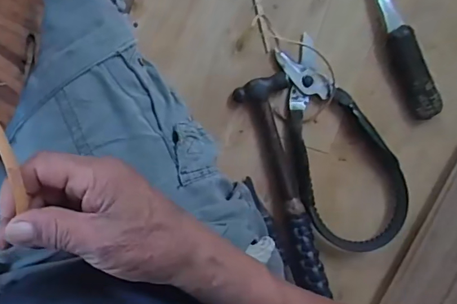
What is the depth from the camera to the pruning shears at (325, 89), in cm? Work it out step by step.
Edge pixels: (276, 48), (370, 251)
Actual size across the line of sight ≈ 22.4 cm
Size in the image = sqrt((370 - 276)^2 + (251 - 48)^2) = 224 px
Focal length ≈ 440 px
Depth = focal length * actual size / size in the image = 440 * 22.4 / 224 = 44.0 cm
